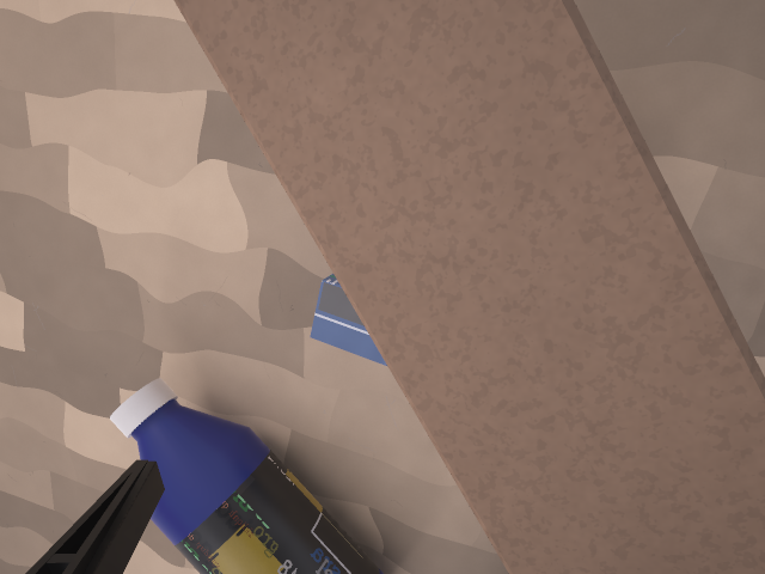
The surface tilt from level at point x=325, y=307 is 0°.
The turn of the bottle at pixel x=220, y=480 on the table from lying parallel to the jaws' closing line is 46°.
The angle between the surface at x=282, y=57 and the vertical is 90°.
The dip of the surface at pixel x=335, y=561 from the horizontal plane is 82°.
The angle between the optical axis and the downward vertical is 24°.
